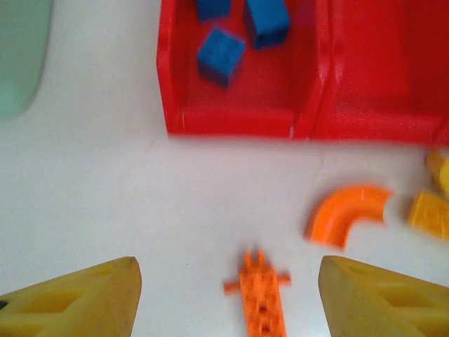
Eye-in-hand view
i want the orange lego at (259, 282) where the red tray at (359, 70) is. how far left/right, up/down and forward/back in camera terms? Answer in cm. Count right and up and forward as positive.

[10.3, 19.2, 4.0]

in this photo, which way does the blue block at (220, 55) have to slide to end up at the red tray at (359, 70): right or left?

right

The blue block at (220, 55) needs to end up where the studded blue lego at (265, 17) is; how far left/right, up/down and forward/back should it go by the camera's axes? Answer in cm. Count right and up and forward as positive.

[3.9, 3.9, 1.2]

Is the gripper opening of 1.5 cm too narrow to fit around the blue block at (220, 55)?

yes

